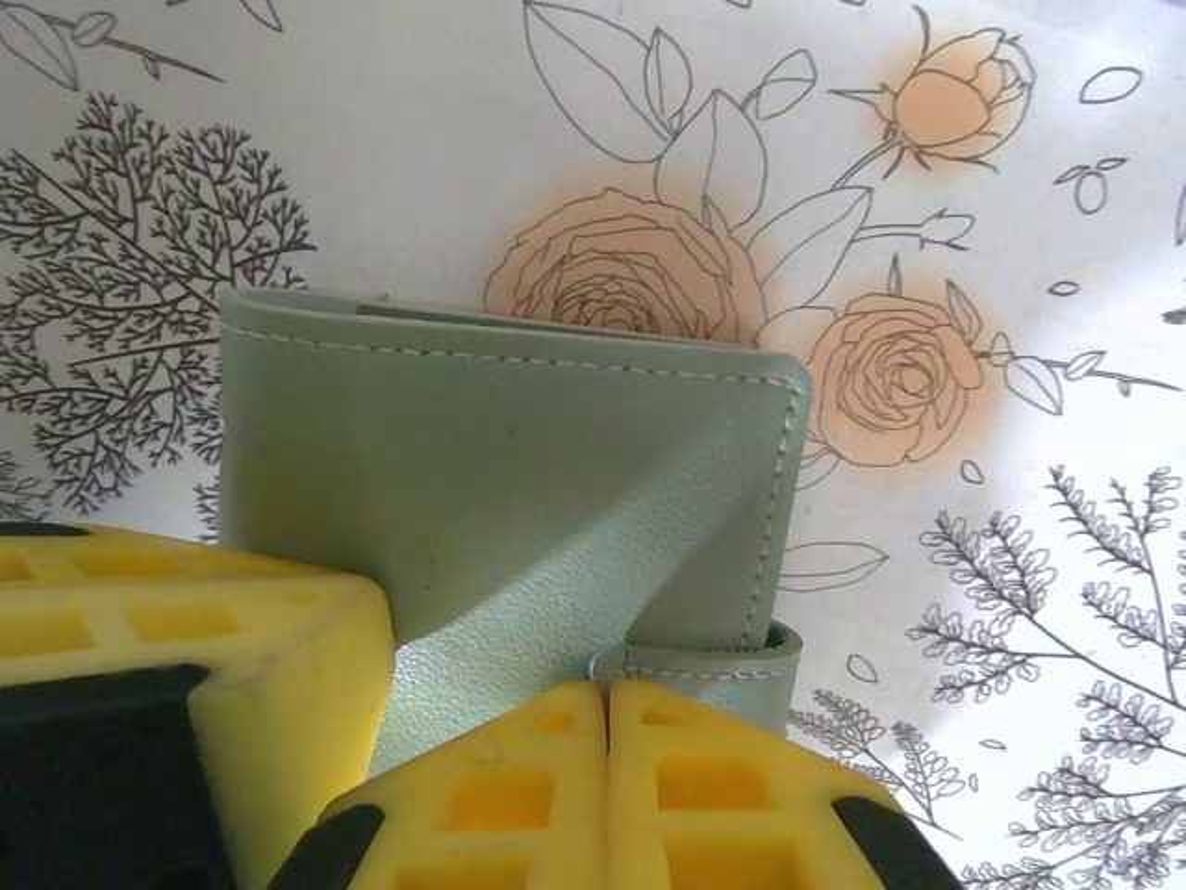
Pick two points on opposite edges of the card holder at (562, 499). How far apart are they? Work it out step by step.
Actual size ≈ 7.5 cm
Edges: (220, 525), (783, 550)
Size in the image = √((783 - 220)² + (550 - 525)²) = 564 px
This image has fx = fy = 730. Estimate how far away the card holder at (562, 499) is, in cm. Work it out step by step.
Distance = focal length × actual size / size in the image = 730 × 7.5 / 564 = 9.7 cm
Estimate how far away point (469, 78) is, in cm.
9.5
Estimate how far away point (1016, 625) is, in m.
0.12
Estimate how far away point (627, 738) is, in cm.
7.4
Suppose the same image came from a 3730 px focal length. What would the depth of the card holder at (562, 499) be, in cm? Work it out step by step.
Distance = focal length × actual size / size in the image = 3730 × 7.5 / 564 = 49.6 cm
